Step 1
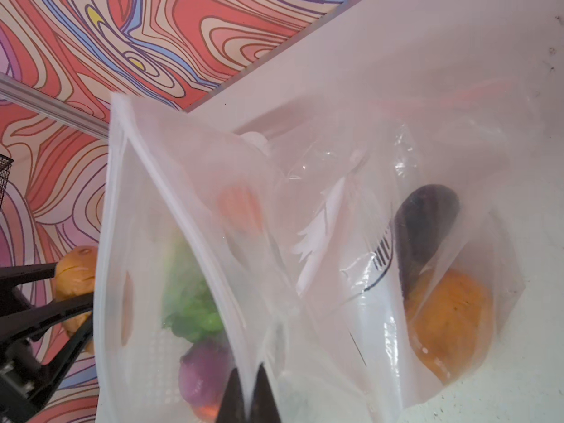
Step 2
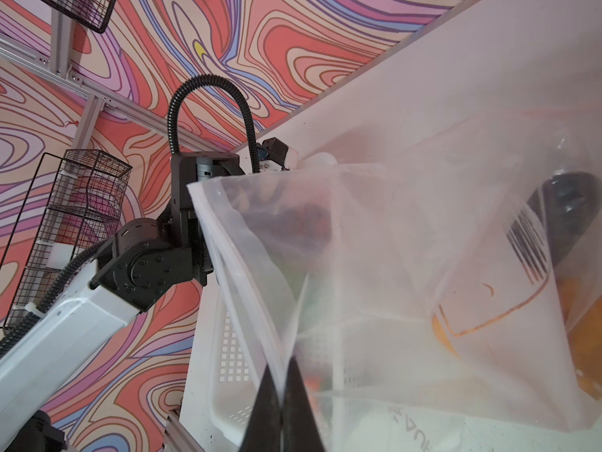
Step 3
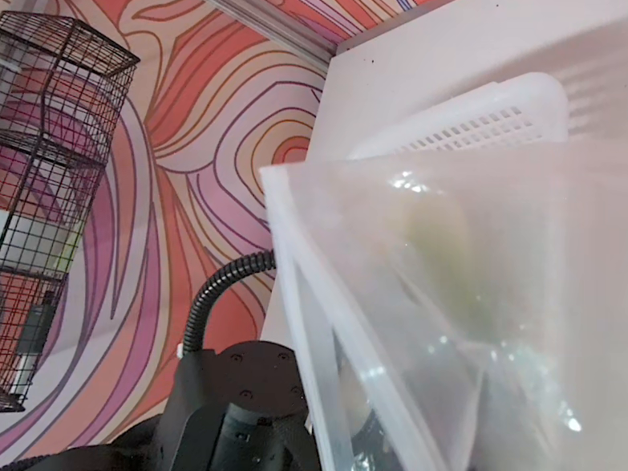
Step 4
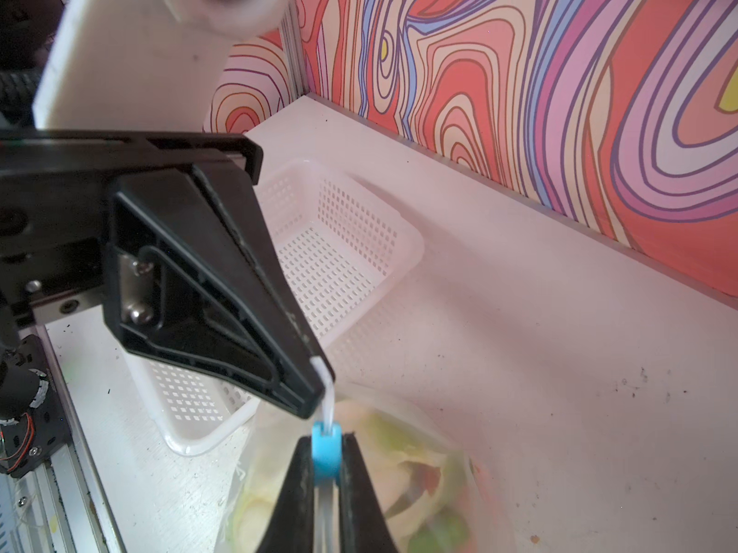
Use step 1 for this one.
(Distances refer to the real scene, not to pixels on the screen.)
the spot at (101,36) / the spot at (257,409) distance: 67.0 centimeters
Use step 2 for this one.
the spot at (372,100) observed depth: 47.8 centimeters
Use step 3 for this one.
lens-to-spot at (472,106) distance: 39.9 centimeters
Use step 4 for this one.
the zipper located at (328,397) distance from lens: 9.1 centimeters
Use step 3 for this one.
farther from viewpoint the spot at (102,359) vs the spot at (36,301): the spot at (102,359)
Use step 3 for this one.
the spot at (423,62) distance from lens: 66.3 centimeters
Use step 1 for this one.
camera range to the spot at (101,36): 53.5 centimeters
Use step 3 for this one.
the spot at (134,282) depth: 80.2 centimeters
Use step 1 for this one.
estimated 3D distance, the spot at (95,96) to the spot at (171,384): 77.2 centimeters
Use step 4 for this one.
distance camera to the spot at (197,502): 33.2 centimeters
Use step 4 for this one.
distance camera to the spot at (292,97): 81.1 centimeters
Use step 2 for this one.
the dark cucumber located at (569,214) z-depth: 25.5 centimeters
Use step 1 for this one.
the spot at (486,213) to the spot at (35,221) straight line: 81.8 centimeters
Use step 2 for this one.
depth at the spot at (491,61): 35.2 centimeters
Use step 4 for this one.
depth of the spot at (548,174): 55.8 centimeters
